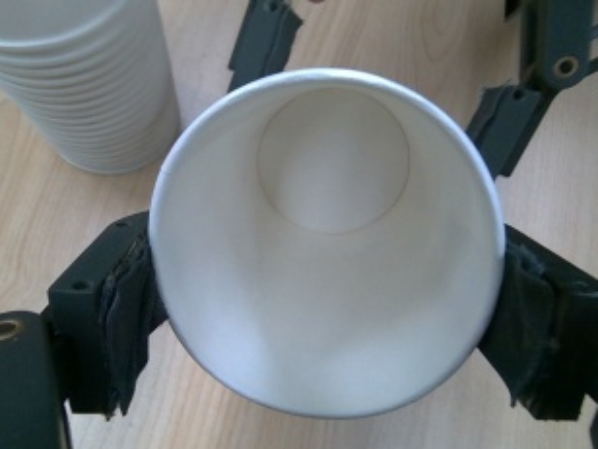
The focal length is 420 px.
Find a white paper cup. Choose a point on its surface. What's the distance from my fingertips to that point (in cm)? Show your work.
Where the fingertips would meet: at (299, 240), depth: about 11.2 cm
White paper cup: at (329, 234), depth: about 15.8 cm
Forward = object depth - fingertip depth = 15.8 - 11.2 = 4.6 cm
Right of the fingertips: about 1.5 cm
Down from the fingertips: about -0.2 cm
Distance = sqrt(forward^2 + right^2 + down^2) = sqrt(4.6^2 + 1.5^2 + (-0.2)^2) = 4.8 cm
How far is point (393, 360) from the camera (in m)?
0.09
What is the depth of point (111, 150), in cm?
20.0
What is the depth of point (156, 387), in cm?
19.8
